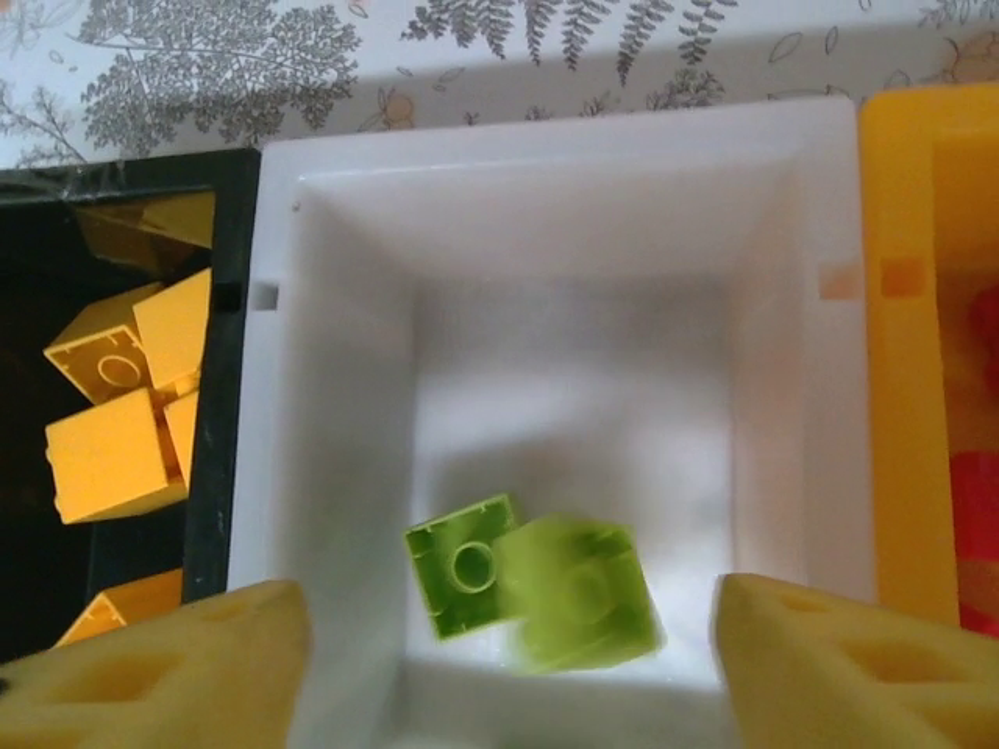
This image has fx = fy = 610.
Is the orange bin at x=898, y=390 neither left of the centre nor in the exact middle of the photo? yes
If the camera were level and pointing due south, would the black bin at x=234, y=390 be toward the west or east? east
